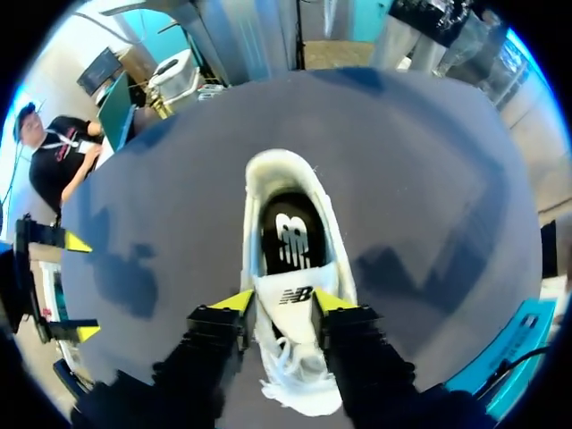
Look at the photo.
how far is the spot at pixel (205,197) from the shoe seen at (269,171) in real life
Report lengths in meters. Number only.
0.165
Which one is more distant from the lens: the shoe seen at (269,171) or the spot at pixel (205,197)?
spot at pixel (205,197)
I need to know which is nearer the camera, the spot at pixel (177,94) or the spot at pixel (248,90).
spot at pixel (248,90)
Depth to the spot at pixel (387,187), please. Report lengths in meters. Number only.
0.226
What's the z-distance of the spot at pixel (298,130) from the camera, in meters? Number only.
0.257
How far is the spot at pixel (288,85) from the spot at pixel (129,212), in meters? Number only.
0.378
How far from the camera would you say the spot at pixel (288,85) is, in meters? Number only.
0.281
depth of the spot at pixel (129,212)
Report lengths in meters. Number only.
0.268
